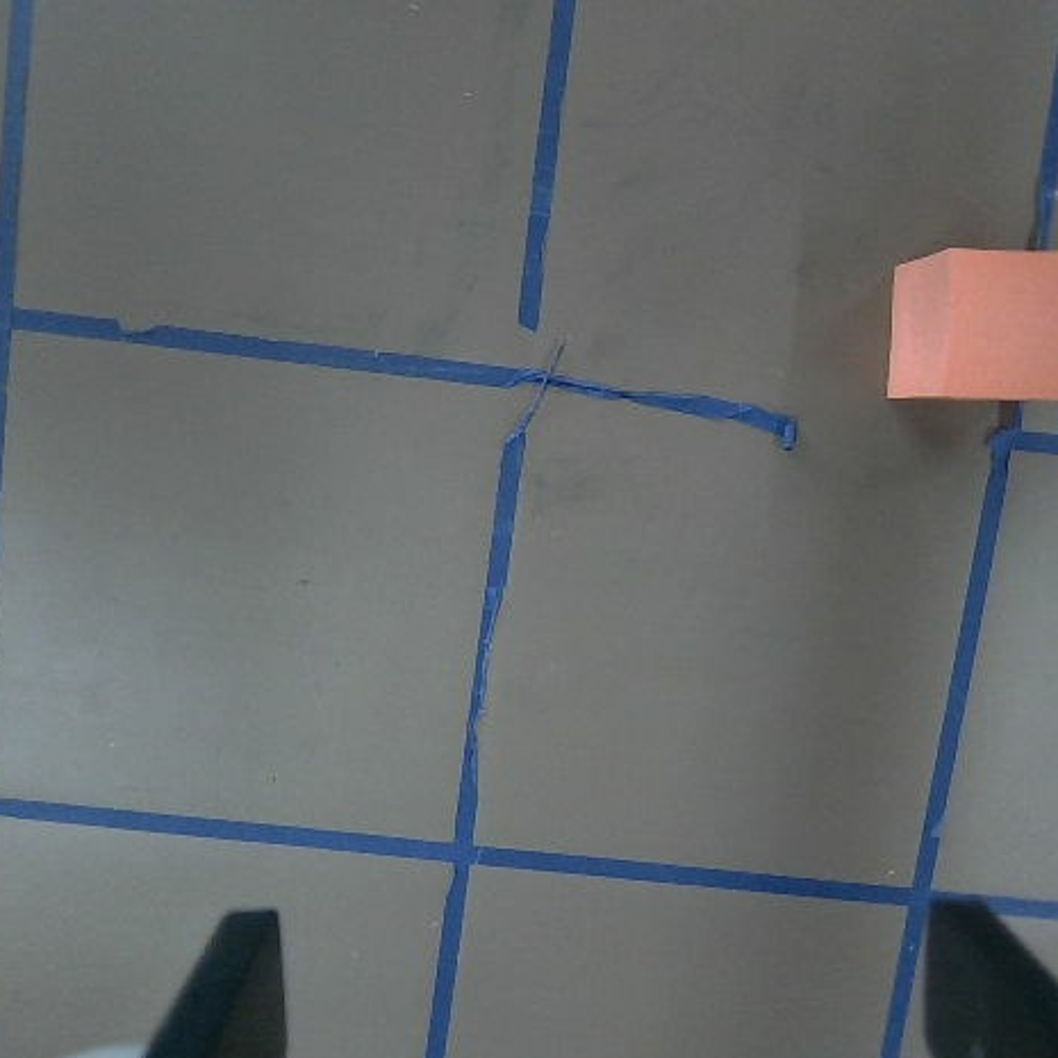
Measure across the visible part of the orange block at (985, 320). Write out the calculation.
True size ≈ 6.2 cm
Opposite edges: (983, 399), (987, 251)
Size in the image = √((987 - 983)² + (399 - 251)²) = 148 px
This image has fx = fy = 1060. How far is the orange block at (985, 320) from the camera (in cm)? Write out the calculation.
Depth = focal length · true size / size in the image = 1060 · 6.2 / 148 = 44.4 cm
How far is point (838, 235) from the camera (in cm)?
49.6
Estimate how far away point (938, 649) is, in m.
0.523
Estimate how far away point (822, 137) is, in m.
0.490
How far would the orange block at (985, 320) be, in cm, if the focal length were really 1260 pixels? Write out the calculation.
Depth = focal length · true size / size in the image = 1260 · 6.2 / 148 = 52.8 cm
